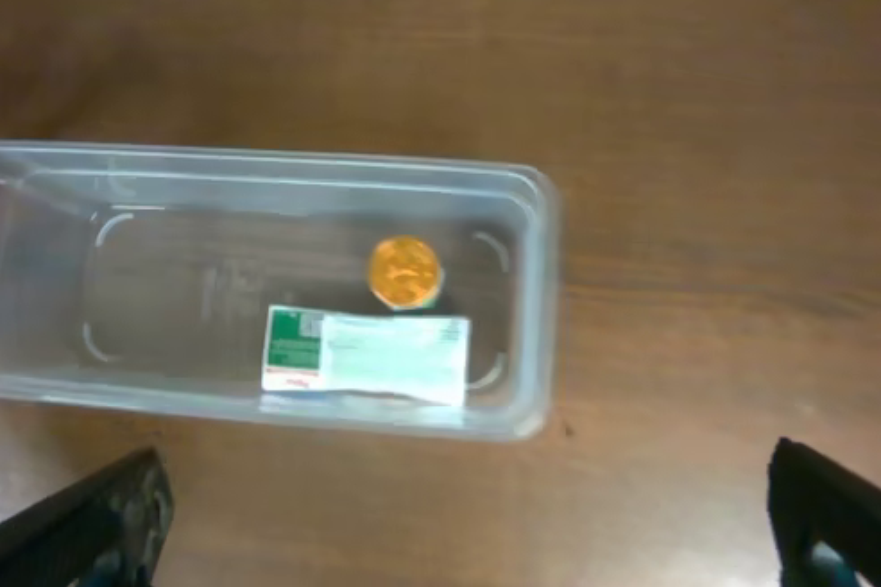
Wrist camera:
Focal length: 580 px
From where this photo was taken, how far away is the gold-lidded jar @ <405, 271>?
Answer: About 32.7 cm.
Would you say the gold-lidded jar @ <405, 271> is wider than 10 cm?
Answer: No.
